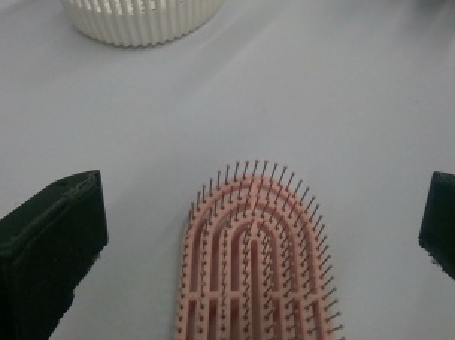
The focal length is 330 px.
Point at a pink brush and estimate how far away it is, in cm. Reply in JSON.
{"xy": [257, 290], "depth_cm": 14.9}
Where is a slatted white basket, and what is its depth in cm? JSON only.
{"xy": [130, 14], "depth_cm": 23.4}
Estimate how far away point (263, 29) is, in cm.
28.2
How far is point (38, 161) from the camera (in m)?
0.200
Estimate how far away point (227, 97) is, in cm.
23.6
